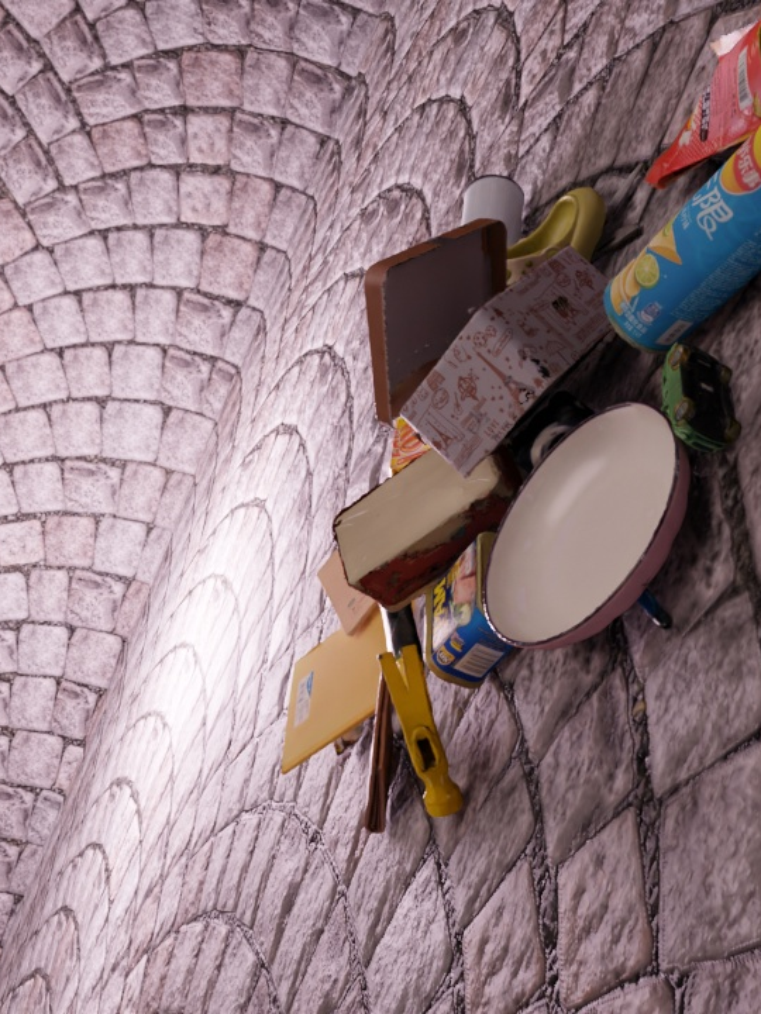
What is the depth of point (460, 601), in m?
1.020
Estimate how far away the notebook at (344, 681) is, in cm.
130.0
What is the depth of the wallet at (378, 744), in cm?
113.5
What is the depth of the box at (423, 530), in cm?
109.8
